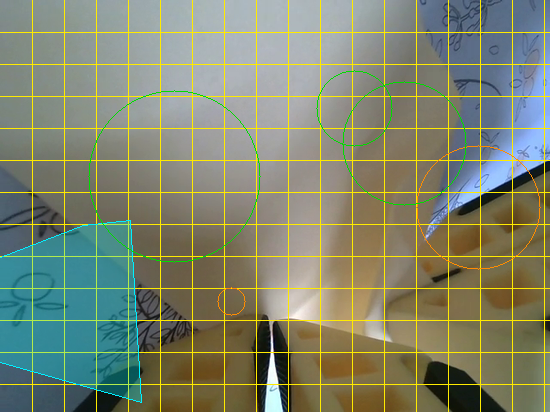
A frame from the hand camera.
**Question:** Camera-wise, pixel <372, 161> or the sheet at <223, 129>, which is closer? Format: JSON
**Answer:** {"result": "sheet at <223, 129>"}

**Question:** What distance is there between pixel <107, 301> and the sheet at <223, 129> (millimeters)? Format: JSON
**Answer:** {"result_mm": 41}

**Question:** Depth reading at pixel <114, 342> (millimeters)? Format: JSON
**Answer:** {"result_mm": 69}

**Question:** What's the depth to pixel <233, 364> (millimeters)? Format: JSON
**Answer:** {"result_mm": 64}

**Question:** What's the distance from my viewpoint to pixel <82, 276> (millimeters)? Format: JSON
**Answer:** {"result_mm": 61}

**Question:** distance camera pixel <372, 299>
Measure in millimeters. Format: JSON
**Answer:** {"result_mm": 96}

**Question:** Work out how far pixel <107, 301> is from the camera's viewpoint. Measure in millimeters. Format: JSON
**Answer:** {"result_mm": 66}

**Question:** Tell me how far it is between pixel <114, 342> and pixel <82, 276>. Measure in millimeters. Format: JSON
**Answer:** {"result_mm": 18}

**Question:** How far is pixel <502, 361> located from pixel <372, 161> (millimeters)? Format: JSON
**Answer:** {"result_mm": 56}

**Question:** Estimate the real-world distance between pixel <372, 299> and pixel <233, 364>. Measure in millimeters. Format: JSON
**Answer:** {"result_mm": 48}

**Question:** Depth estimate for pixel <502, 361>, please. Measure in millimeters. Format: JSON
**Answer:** {"result_mm": 65}

